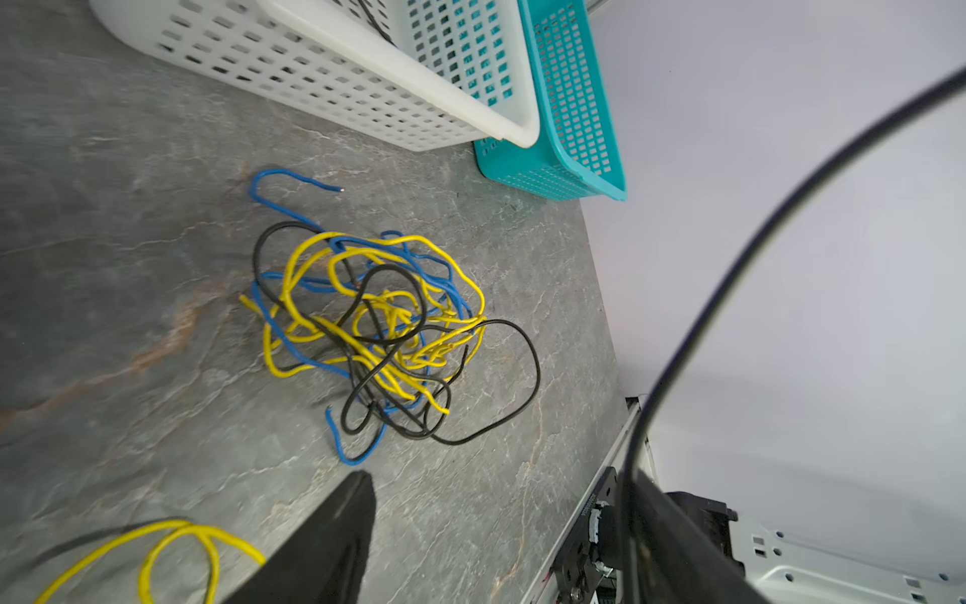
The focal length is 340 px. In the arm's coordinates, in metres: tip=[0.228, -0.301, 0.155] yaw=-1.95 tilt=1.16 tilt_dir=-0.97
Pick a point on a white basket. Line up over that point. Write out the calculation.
White basket: pixel (307, 53)
Going straight down, the gripper lands at: (267, 476)
Gap right in the image: about -0.053 m (as if seen from straight overhead; perspective puts the point's pixel right of the landing spot)
Gap up in the image: about 0.170 m
Image right, in the arm's axes = (cos(yaw), sin(yaw)) = (cos(-1.95), sin(-1.95)) = (-0.370, -0.929)
Image up, in the arm's axes = (-sin(yaw), cos(yaw)) = (0.929, -0.370)
Move = gap right * image right + gap up * image up = -0.053 * (-0.370, -0.929) + 0.170 * (0.929, -0.370) = (0.178, -0.014) m
Goal = tip + move = (0.228, -0.301) + (0.178, -0.014) = (0.406, -0.315) m
Length of the move = sqrt(0.178^2 + (-0.014)^2) = 0.179 m
Lined up already (within 0.02 m)? 0.179 >= 0.02, so no
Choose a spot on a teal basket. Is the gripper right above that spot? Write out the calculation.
Teal basket: pixel (568, 166)
Going straight down, the gripper lands at: (267, 476)
Gap right in the image: about 0.154 m
Gap up in the image: about 0.235 m
Image right, in the arm's axes = (cos(yaw), sin(yaw)) = (cos(-1.95), sin(-1.95)) = (-0.370, -0.929)
Image up, in the arm's axes = (-sin(yaw), cos(yaw)) = (0.929, -0.370)
Move = gap right * image right + gap up * image up = 0.154 * (-0.370, -0.929) + 0.235 * (0.929, -0.370) = (0.161, -0.230) m
Goal = tip + move = (0.228, -0.301) + (0.161, -0.230) = (0.389, -0.531) m
Length of the move = sqrt(0.161^2 + (-0.230)^2) = 0.281 m
Lined up (within 0.02 m)? 0.281 >= 0.02, so no
